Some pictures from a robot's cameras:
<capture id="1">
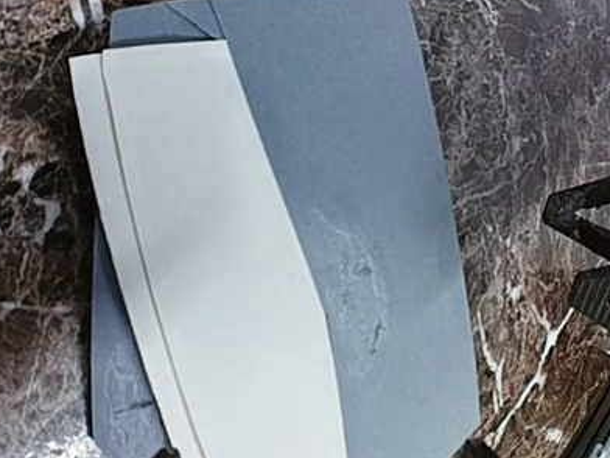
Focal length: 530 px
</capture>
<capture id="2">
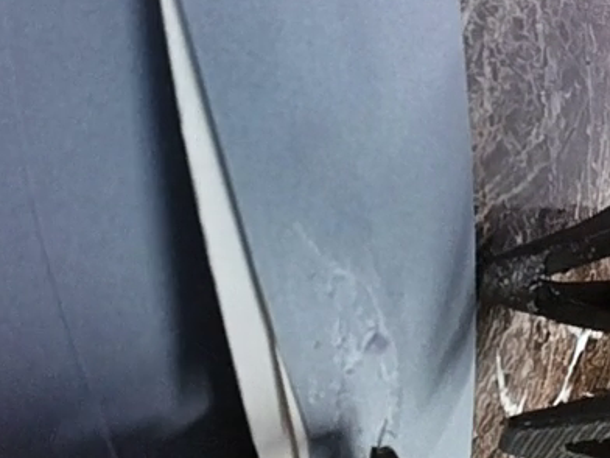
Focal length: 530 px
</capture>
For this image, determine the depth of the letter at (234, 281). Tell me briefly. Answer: Its depth is about 0.085 m.
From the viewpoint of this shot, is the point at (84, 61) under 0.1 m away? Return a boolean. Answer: true
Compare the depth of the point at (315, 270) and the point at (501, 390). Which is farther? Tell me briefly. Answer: The point at (501, 390) lies farther out.
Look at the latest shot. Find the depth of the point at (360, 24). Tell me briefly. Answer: I'd say 0.101 m.
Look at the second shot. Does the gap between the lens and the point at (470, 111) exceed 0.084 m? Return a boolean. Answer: true
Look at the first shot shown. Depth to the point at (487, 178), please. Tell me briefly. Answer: 0.250 m.
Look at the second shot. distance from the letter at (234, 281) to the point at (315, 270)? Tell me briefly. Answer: Close to 0.019 m.
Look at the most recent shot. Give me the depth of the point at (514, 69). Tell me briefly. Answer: Depth: 0.149 m.
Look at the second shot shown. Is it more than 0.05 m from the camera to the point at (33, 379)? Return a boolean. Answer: true
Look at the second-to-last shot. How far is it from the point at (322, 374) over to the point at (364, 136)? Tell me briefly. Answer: approx 0.087 m
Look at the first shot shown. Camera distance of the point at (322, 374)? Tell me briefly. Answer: It's about 0.186 m away.
